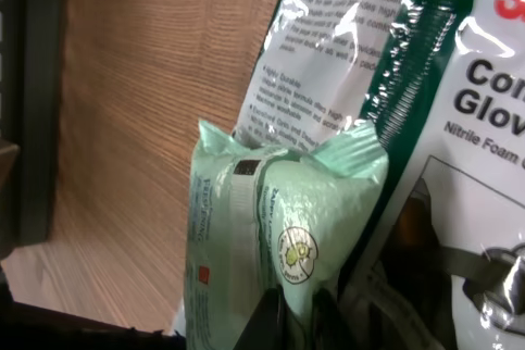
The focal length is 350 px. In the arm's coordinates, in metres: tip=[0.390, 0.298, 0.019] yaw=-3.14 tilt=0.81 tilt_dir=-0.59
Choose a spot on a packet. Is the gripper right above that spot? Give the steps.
Packet: at (282, 203)
Spot straight below the gripper: (338, 288)
Error right in the picture ≈ 0.000 m
Error up in the picture ≈ 0.028 m
Picture right, in the arm's axes = (cos(yaw), sin(yaw)) = (cos(-3.14), sin(-3.14)) = (-1.000, -0.002)
Picture up, in the arm's axes = (-sin(yaw), cos(yaw)) = (0.002, -1.000)
Move = error right · picture right + error up · picture up = 0.000 · (-1.000, -0.002) + 0.028 · (0.002, -1.000) = (0.000, -0.028) m
Goal = tip + move = (0.390, 0.298) + (0.000, -0.028) = (0.390, 0.270) m
Distance to move = √(0.000² + (-0.028)²) = 0.028 m
Lined up (within 0.02 m)? 0.028 ≥ 0.02, so no
